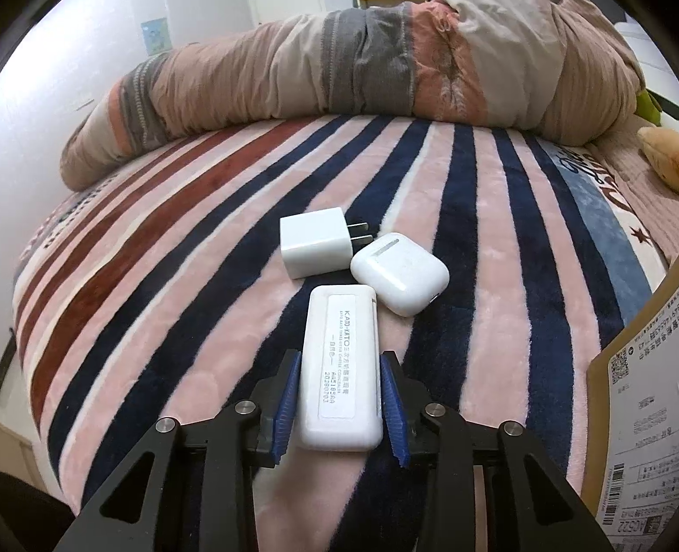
### Can you measure the striped blanket near (161, 297) to the white charger plug near (315, 248)? (Unit: cm)
12.4 centimeters

### What distance separates the white flat case near (341, 368) from the camera? (Unit: cm)
10.6 centimeters

### Is the rolled quilt near (357, 67) less than 50 centimeters out from the lens?
Yes

### I need to know which of the point at (328, 173) and the white earbud case near (399, 272) is farther from the camera.
The point at (328, 173)

### Depth to the striped blanket near (161, 297), please. (Unit: cm)
16.9 centimeters

